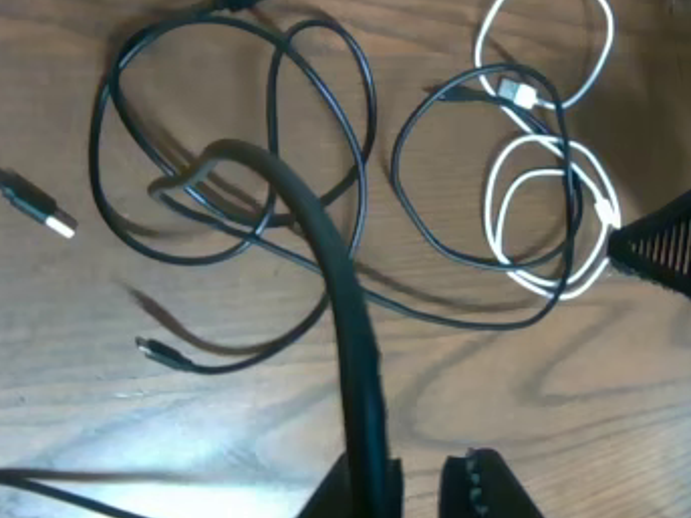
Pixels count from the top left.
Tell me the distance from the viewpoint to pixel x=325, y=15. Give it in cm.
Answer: 38.6 centimeters
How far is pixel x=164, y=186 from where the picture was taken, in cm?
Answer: 35.2 centimeters
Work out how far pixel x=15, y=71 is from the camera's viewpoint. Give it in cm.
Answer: 33.3 centimeters
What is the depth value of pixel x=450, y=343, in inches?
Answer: 16.1 inches
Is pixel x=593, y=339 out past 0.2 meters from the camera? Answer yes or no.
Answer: yes
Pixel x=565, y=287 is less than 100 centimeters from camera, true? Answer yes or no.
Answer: yes
